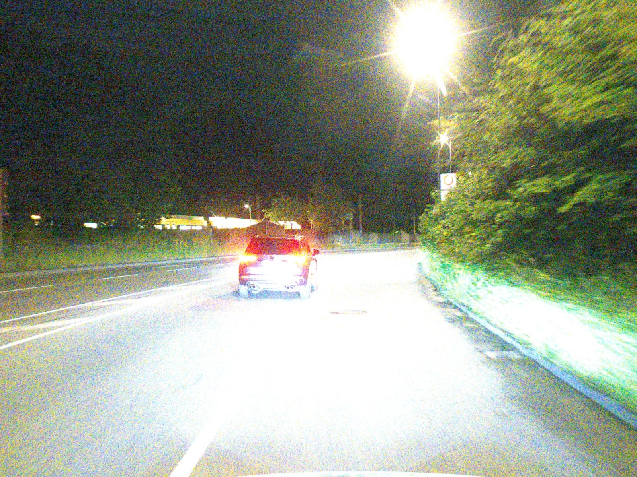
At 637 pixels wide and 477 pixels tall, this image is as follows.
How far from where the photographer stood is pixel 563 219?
1067 cm

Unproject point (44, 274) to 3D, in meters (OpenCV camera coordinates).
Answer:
(-10.66, 1.32, 25.31)

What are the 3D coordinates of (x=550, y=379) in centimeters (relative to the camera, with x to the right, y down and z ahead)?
(260, 150, 714)

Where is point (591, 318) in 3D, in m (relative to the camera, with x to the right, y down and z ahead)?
(2.72, 0.77, 6.36)

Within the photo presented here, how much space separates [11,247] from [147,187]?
51.6 ft

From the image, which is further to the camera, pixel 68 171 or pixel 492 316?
pixel 68 171

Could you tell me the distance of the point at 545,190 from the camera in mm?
9085

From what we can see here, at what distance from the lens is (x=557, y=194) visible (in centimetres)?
1011

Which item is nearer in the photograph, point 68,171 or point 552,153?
point 552,153

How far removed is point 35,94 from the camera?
63934mm

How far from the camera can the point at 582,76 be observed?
28.4ft

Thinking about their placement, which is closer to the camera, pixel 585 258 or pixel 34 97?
pixel 585 258

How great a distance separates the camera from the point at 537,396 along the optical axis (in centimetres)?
638

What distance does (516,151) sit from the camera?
407 inches

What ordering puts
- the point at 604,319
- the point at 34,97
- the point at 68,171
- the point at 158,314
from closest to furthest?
the point at 604,319, the point at 158,314, the point at 68,171, the point at 34,97

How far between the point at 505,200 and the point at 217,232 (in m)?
38.6

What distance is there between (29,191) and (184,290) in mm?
15954

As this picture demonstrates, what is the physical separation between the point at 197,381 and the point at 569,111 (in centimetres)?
572

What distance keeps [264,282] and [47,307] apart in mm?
4817

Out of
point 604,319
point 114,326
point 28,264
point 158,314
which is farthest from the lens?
point 28,264

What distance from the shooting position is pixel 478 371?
24.7ft

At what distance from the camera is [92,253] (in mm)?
34341

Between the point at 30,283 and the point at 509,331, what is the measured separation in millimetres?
17775
